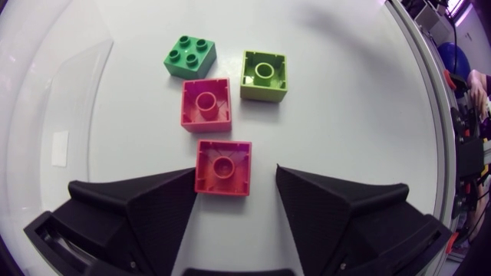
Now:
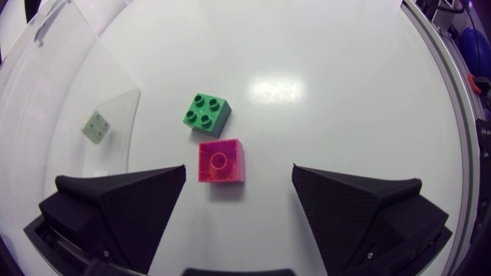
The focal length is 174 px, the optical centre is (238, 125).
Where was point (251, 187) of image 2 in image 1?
[239, 137]
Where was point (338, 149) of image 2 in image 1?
[328, 104]
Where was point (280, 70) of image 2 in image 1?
[269, 26]
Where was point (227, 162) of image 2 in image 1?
[216, 103]
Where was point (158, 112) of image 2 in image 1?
[132, 59]
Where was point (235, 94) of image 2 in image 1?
[221, 43]
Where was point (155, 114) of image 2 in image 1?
[128, 62]
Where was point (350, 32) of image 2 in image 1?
[337, 10]
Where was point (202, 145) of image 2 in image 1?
[186, 84]
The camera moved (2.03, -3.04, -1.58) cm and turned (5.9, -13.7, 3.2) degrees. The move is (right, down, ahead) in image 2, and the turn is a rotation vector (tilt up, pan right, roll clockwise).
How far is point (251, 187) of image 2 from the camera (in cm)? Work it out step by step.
Same point in image 1: (239, 137)
Lens distortion: small
With the camera's turn undone = (239, 137) rotated by (-5.9, 13.7, -3.2) degrees = (283, 155)
Disparity in x = 283 - 251 = 32 px
Pixels from centre = 283 - 238 = 45 px
Depth = (focal length * move right - pixels from centre * move ahead) / disparity = (174 * 2.03 - 45 * (-1.58)) / 32 = (353.22 - (-71.1)) / 32 = 424.32 / 32 = 13.3 cm
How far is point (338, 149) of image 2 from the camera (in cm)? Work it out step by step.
Same point in image 1: (328, 104)
Lens distortion: too large to triangulate
Depth by eye: about 12.9 cm
